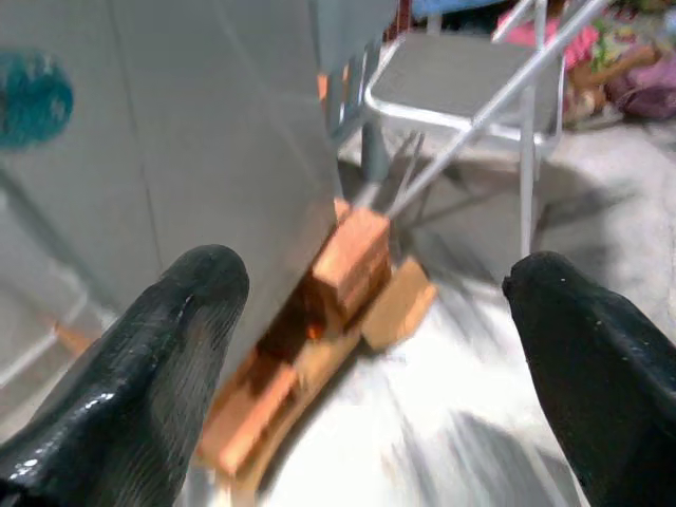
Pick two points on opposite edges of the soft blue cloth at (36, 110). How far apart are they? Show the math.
Actual size: about 6.2 cm
Edge pixels: (36, 52), (36, 143)
Apparent size = 143 - 52 = 91 px
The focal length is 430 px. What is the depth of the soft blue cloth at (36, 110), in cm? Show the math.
Distance = focal length * actual size / apparent size = 430 * 6.2 / 91 = 29.3 cm
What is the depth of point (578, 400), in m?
0.075
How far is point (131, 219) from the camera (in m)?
0.404
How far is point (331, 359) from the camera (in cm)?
83.5
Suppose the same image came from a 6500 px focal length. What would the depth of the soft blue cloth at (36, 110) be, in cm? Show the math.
Distance = focal length * actual size / apparent size = 6500 * 6.2 / 91 = 442.9 cm
